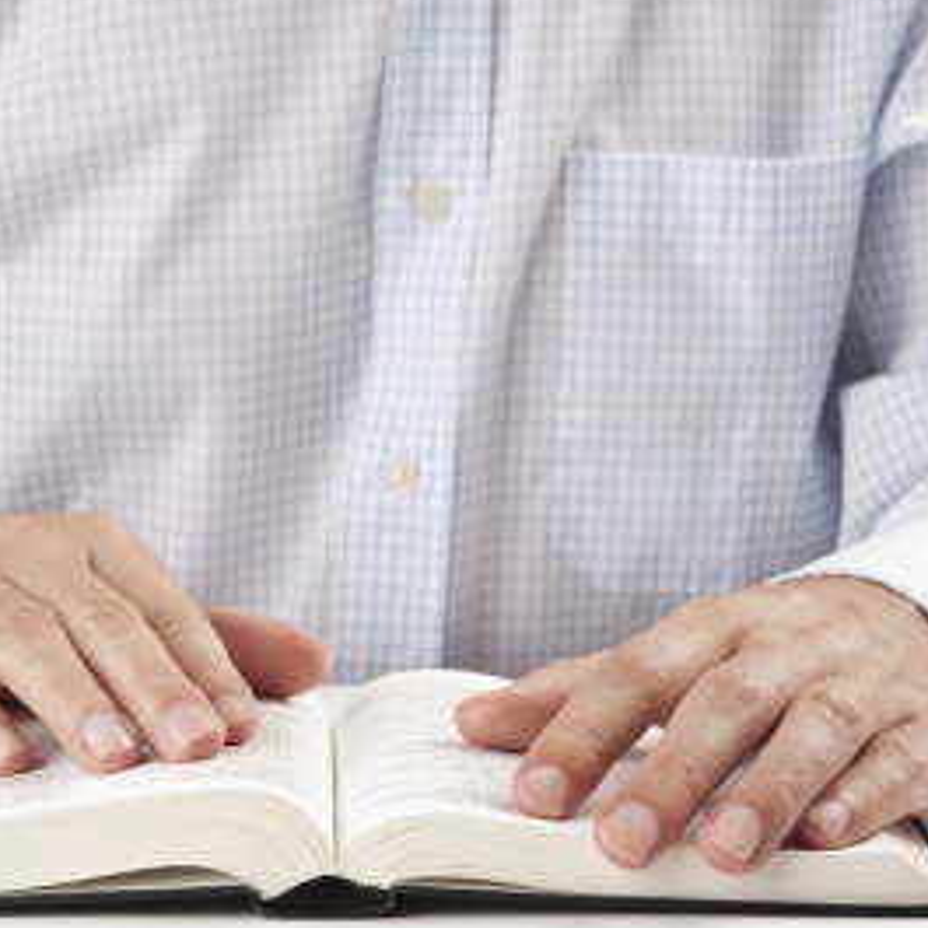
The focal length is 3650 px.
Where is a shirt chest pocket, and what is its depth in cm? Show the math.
Pixel: (695, 365)
Opposite edges: (670, 593), (723, 159)
Span in the image = sqrt((723 - 670)^2 + (593 - 159)^2) = 437 px
Physical span: about 13.7 cm
Distance from the camera = focal length * physical span / span in the image = 3650 * 13.7 / 437 = 114.4 cm
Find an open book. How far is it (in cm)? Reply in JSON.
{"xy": [229, 828], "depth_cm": 83.0}
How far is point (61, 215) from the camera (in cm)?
114.9
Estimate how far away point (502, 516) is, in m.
1.146
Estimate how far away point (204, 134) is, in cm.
112.8
